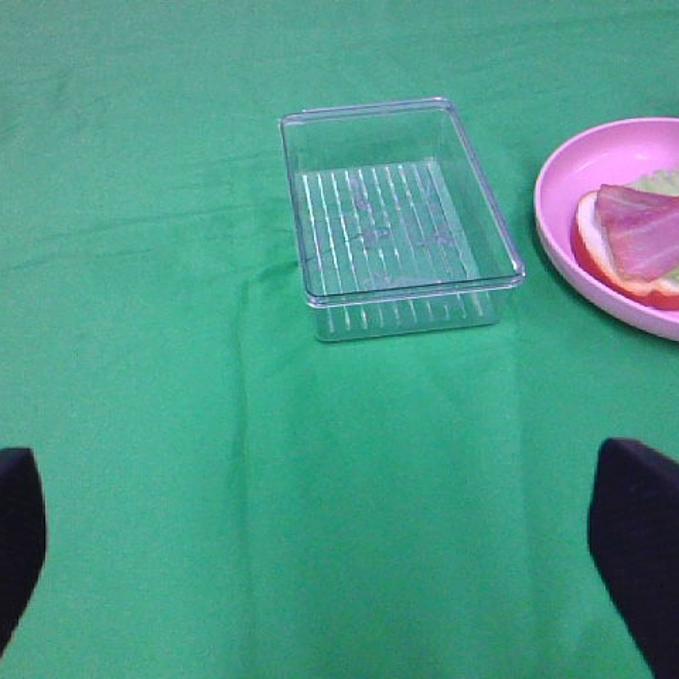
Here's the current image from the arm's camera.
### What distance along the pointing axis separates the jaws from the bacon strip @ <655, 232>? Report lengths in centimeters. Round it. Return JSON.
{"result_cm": 34}

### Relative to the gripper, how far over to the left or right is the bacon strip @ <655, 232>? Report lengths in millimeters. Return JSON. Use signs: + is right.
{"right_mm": 227}

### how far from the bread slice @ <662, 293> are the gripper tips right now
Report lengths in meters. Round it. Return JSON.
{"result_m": 0.39}

